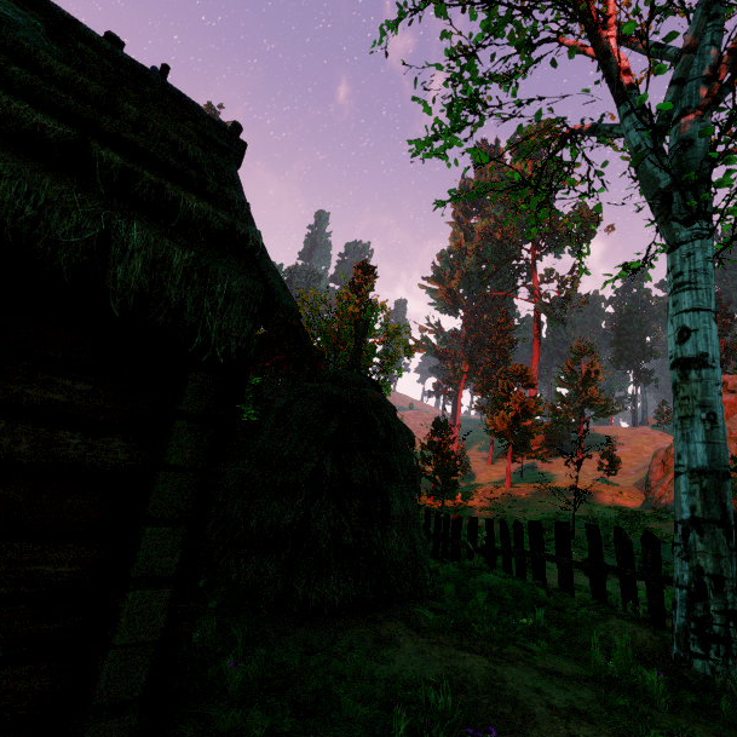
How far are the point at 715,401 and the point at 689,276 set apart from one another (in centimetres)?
177

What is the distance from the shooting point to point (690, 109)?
629 cm

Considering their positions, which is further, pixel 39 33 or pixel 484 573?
pixel 484 573

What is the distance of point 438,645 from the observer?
12.1 ft

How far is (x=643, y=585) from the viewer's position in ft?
42.7

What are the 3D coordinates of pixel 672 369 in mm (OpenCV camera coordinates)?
(4211, 15, 5452)

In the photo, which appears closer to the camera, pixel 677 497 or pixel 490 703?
pixel 490 703

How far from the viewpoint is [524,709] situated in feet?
9.54

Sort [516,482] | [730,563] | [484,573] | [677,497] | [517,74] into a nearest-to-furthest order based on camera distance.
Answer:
[730,563] < [677,497] < [517,74] < [484,573] < [516,482]

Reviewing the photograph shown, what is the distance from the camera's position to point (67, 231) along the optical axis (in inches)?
91.1

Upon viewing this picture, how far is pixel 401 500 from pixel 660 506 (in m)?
30.4

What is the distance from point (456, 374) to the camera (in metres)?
68.0

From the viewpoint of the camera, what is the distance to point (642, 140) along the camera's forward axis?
6.06 meters

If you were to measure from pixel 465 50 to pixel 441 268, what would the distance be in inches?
2784

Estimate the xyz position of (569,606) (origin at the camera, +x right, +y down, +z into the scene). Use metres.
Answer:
(3.18, 3.78, 6.24)

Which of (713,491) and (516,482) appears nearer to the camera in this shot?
(713,491)

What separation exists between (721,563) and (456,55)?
11.0m

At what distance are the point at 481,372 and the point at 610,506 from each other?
121 feet

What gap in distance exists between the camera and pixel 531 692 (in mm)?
3123

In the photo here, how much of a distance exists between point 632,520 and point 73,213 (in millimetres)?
29260

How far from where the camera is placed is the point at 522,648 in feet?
13.1

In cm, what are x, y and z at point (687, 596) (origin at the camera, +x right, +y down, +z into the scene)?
(378, 269, 468)

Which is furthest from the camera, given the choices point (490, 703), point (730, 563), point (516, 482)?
point (516, 482)
